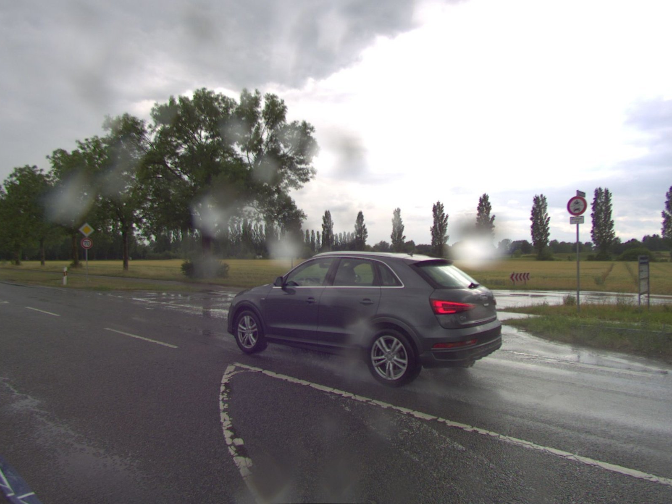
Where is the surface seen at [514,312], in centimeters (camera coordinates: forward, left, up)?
(397, -166, -55)

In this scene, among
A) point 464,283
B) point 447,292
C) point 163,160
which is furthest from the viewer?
point 163,160

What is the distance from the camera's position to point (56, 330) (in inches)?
326

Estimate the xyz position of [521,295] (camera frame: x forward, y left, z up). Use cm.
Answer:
(400, -175, -40)

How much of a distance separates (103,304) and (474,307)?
1329cm

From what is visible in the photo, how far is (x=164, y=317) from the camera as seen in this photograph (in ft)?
35.4

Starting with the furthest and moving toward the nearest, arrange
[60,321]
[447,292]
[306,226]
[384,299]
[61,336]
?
[306,226] → [60,321] → [61,336] → [384,299] → [447,292]

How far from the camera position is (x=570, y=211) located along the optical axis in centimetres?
1314

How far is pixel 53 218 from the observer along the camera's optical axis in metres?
37.6

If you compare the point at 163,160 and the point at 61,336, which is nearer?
the point at 61,336

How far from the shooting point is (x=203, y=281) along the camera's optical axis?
87.3 ft

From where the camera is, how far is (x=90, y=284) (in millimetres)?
25254

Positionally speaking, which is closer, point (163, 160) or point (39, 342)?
point (39, 342)

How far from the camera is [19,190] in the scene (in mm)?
41561

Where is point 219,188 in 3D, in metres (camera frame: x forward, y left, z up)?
(25.90, 7.28, 3.84)

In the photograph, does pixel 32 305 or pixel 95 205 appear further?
pixel 95 205

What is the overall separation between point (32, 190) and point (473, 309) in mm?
49787

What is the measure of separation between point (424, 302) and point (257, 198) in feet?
66.1

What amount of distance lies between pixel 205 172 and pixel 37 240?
126 feet

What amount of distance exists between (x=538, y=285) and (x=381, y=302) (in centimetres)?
165

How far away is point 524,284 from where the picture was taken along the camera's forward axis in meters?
4.10

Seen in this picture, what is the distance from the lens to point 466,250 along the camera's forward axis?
15.2 ft

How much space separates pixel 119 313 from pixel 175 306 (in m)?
2.53
